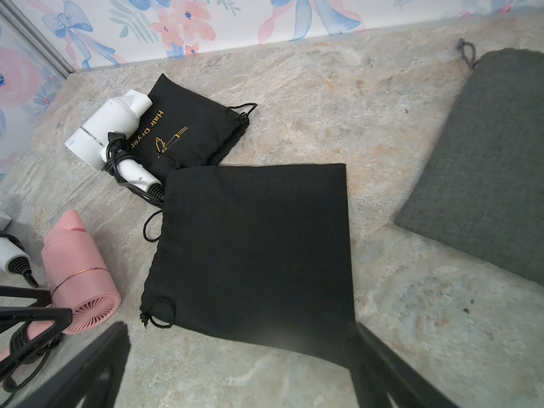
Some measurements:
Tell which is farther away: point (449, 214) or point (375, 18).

point (375, 18)

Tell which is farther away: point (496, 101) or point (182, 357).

point (496, 101)

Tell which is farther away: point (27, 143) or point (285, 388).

point (27, 143)

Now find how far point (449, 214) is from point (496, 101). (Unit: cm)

15.5

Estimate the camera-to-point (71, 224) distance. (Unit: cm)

31.9

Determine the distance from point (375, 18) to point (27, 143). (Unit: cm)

83.7

